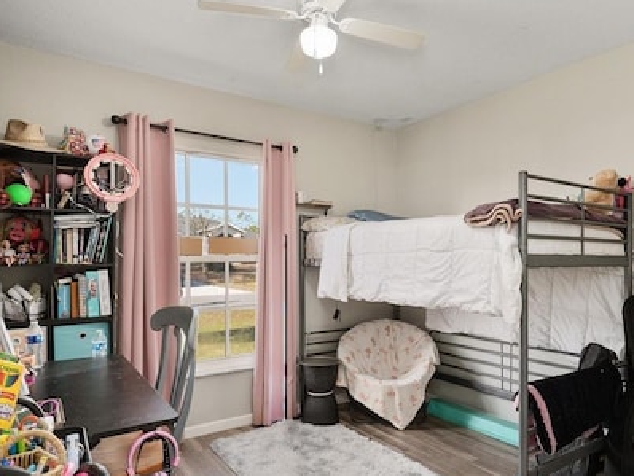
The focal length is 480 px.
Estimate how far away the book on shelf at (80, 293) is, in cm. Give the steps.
Edges: (79, 273), (79, 317)
Actual size ~ 24.7 cm
Size in pixels = 317 - 273 = 44 px
Depth = focal length * actual size / size in pixels = 480 * 24.7 / 44 = 269.5 cm
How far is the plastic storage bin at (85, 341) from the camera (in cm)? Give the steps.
Edges: (51, 344), (111, 338)
Actual size ~ 33.5 cm
Size in pixels = sqrt((111 - 51)**2 + (344 - 338)**2) = 60 px
Depth = focal length * actual size / size in pixels = 480 * 33.5 / 60 = 268.0 cm
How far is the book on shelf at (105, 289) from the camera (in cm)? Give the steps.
Edges: (103, 269), (105, 316)
Actual size ~ 27.2 cm
Size in pixels = sqrt((105 - 103)**2 + (316 - 269)**2) = 47 px
Depth = focal length * actual size / size in pixels = 480 * 27.2 / 47 = 277.8 cm
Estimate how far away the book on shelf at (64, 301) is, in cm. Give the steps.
Edges: (63, 277), (63, 319)
Actual size ~ 23.1 cm
Size in pixels = 319 - 277 = 42 px
Depth = focal length * actual size / size in pixels = 480 * 23.1 / 42 = 264.0 cm
